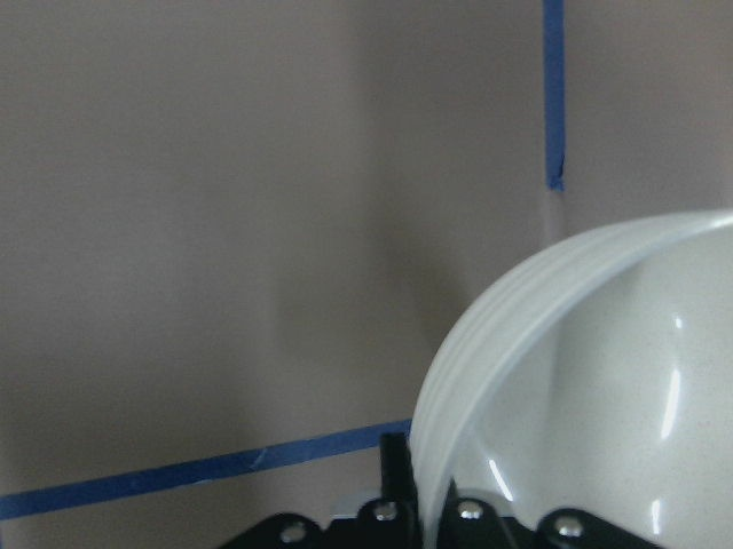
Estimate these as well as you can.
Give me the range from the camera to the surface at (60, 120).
About 18.8 cm
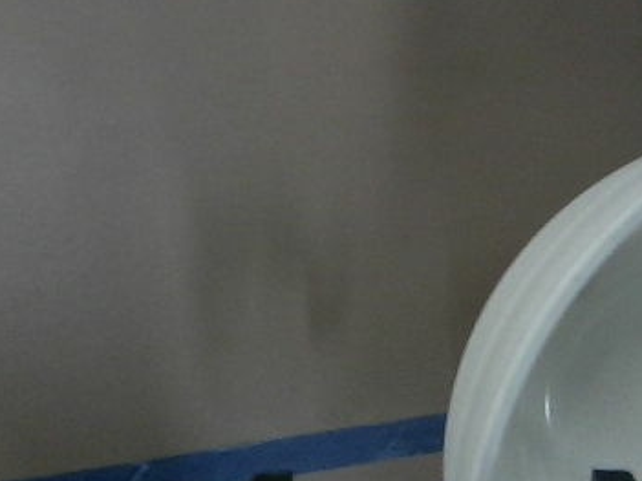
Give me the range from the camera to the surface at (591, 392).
About 21.1 cm
